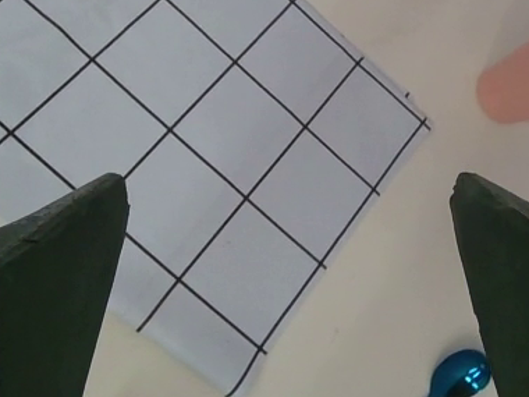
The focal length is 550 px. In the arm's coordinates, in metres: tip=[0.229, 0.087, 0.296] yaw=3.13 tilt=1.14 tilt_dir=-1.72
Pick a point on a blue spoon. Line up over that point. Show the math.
Blue spoon: at (462, 375)
Spot straight below the gripper: (181, 225)
Error right in the picture ≈ 0.234 m
Error up in the picture ≈ -0.122 m
Picture right, in the arm's axes = (cos(yaw), sin(yaw)) = (cos(3.13), sin(3.13)) = (-1.000, 0.012)
Picture up, in the arm's axes = (-sin(yaw), cos(yaw)) = (-0.012, -1.000)
Move = error right × picture right + error up × picture up = 0.234 × (-1.000, 0.012) + (-0.122) × (-0.012, -1.000) = (-0.233, 0.125) m
New position = tip + move = (0.229, 0.087) + (-0.233, 0.125) = (-0.004, 0.212) m
Length of the move = √((-0.233)² + 0.125²) = 0.264 m
Lined up already (within 0.02 m)? 0.264 ≥ 0.02, so no
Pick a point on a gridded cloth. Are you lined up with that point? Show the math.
Gridded cloth: at (60, 22)
Spot straight below the gripper: (181, 225)
Error right in the picture ≈ -0.102 m
Error up in the picture ≈ 0.157 m
Picture right, in the arm's axes = (cos(yaw), sin(yaw)) = (cos(3.13), sin(3.13)) = (-1.000, 0.012)
Picture up, in the arm's axes = (-sin(yaw), cos(yaw)) = (-0.012, -1.000)
Move = error right × picture right + error up × picture up = -0.102 × (-1.000, 0.012) + 0.157 × (-0.012, -1.000) = (0.100, -0.158) m
New position = tip + move = (0.229, 0.087) + (0.100, -0.158) = (0.329, -0.071) m
Length of the move = √(0.100² + (-0.158)²) = 0.187 m
Lined up (within 0.02 m)? 0.187 ≥ 0.02, so no
